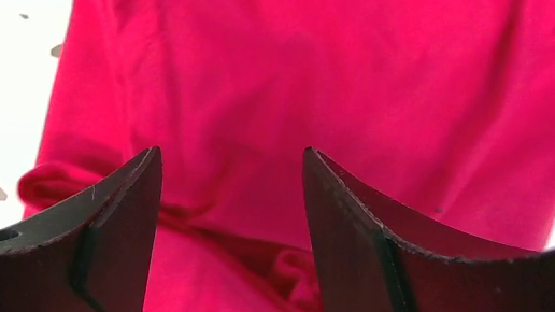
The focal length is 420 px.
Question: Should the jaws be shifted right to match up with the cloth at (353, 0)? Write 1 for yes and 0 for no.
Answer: 1

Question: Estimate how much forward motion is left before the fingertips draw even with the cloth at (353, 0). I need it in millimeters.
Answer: 52 mm in the pointing direction.

